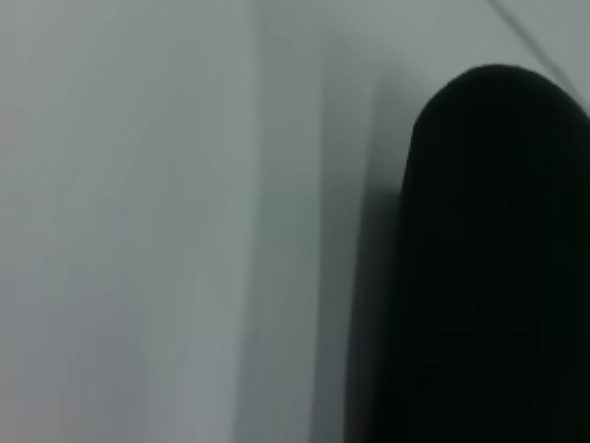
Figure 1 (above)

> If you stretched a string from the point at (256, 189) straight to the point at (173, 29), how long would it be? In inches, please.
Estimated: 1.3 inches.
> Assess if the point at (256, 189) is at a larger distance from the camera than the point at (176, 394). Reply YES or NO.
YES
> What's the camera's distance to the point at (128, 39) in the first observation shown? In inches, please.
Around 8.9 inches.
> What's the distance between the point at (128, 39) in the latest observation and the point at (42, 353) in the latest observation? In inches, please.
Approximately 2.5 inches.
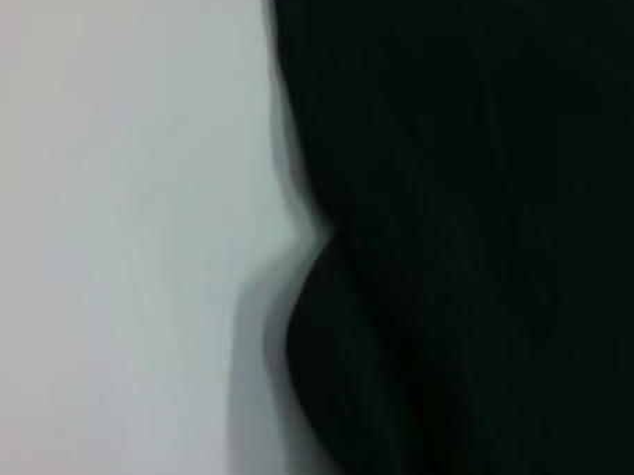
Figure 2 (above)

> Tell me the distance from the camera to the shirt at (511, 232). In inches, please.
12.7 inches, roughly.
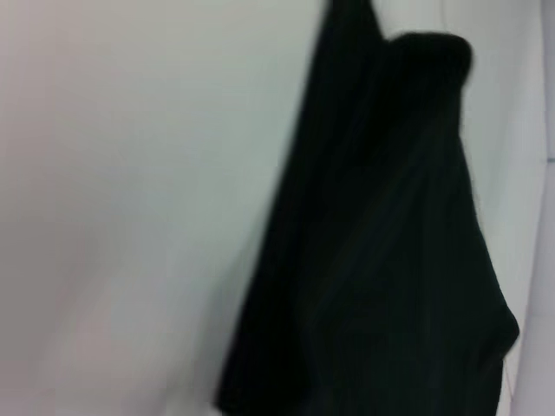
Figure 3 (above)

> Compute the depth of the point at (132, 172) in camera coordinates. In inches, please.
That's 5.8 inches.
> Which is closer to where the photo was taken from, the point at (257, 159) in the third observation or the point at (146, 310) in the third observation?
Going with the point at (146, 310) in the third observation.
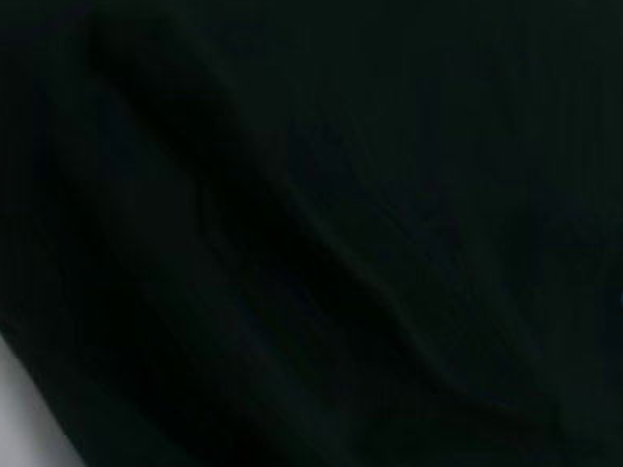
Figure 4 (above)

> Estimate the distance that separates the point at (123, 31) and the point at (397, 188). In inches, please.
Just about 3.9 inches.
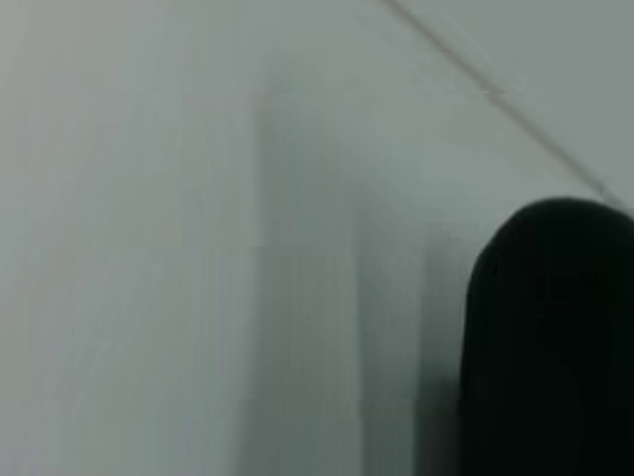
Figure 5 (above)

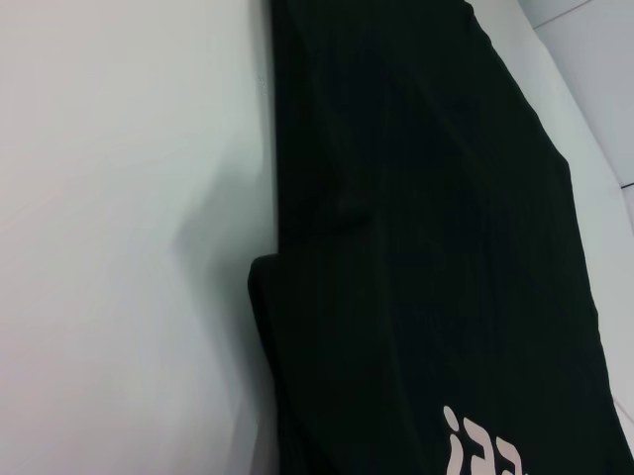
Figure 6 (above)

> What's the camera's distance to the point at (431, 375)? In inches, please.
Depth: 12.0 inches.
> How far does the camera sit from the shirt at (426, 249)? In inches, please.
Estimated at 13.8 inches.
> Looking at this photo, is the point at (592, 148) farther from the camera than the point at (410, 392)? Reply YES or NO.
YES
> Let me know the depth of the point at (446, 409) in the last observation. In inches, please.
About 12.1 inches.
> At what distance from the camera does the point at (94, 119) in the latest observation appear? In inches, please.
Estimated at 7.4 inches.
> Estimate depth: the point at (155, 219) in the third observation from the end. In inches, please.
About 9.1 inches.
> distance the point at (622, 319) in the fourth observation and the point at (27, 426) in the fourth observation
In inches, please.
About 9.5 inches.
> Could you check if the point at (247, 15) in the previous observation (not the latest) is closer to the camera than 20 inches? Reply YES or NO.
YES
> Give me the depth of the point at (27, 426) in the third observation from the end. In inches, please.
I'd estimate 7.7 inches.
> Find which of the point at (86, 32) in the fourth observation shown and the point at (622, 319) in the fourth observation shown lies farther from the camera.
It would be the point at (622, 319) in the fourth observation shown.
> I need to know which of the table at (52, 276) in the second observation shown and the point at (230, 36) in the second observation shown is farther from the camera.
The point at (230, 36) in the second observation shown is more distant.
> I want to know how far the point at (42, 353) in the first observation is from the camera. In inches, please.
It's roughly 7.5 inches from the lens.
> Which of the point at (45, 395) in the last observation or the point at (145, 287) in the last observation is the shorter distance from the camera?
The point at (45, 395) in the last observation is the nearer one.
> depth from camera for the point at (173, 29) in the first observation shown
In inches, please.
Approximately 9.4 inches.
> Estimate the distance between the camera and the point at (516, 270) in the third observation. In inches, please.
Roughly 33.1 inches from the viewpoint.
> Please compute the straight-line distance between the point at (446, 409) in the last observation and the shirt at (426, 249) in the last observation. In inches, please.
Straight line: 3.6 inches.
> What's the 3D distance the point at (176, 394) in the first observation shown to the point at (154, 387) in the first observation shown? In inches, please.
It's about 0.2 inches.
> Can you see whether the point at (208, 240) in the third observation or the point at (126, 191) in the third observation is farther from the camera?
It would be the point at (208, 240) in the third observation.
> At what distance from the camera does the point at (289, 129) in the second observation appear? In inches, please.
Approximately 10.8 inches.
